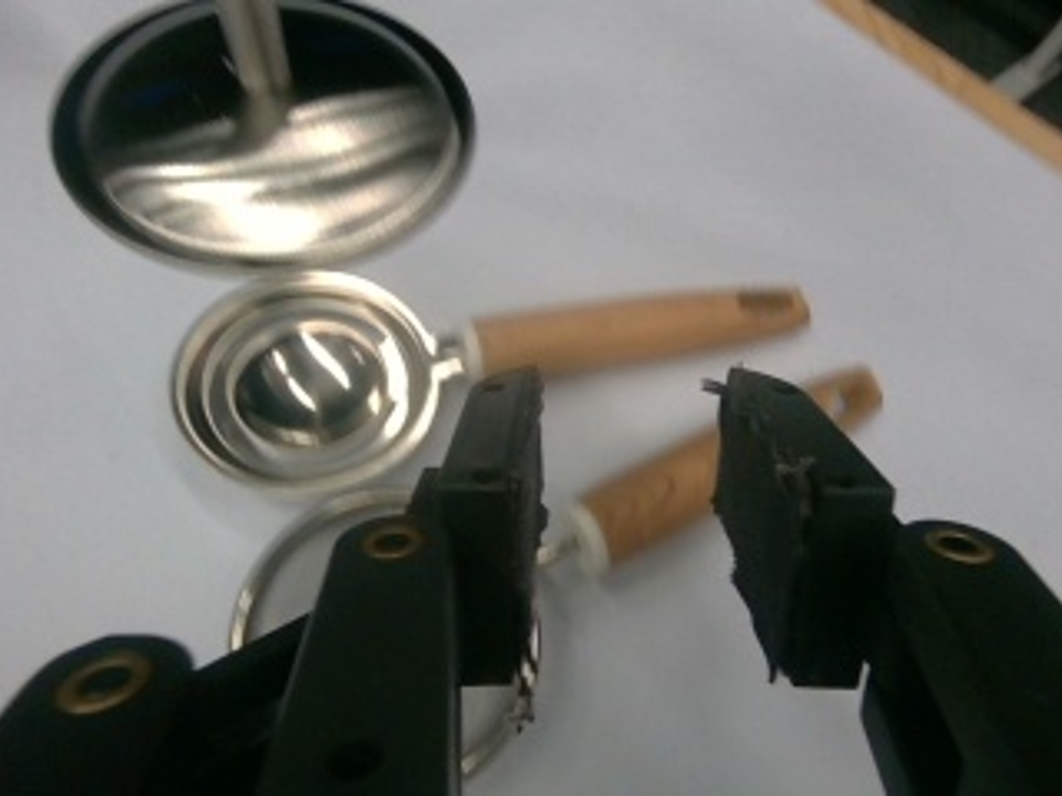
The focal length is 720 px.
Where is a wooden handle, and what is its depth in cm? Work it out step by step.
Location: (589, 336)
Opposite edges: (638, 299), (646, 355)
Apparent size = sqrt((646 - 638)**2 + (355 - 299)**2) = 57 px
True size ~ 1.8 cm
Depth = focal length * true size / apparent size = 720 * 1.8 / 57 = 22.7 cm
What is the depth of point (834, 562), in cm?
7.5
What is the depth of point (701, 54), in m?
0.33
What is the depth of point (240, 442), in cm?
19.9
